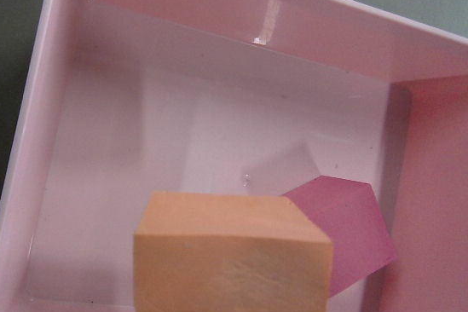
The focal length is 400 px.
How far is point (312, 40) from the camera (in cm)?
29.9
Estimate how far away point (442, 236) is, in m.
0.319
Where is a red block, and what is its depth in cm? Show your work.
Pixel: (342, 205)
Opposite edges: (321, 176), (366, 276)
Apparent span = √((366 − 321)² + (276 − 176)²) = 110 px
Physical span ≈ 8.4 cm
Distance from the camera = focal length × physical span ÷ apparent span = 400 × 8.4 ÷ 110 = 30.5 cm
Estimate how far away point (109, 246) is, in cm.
29.6
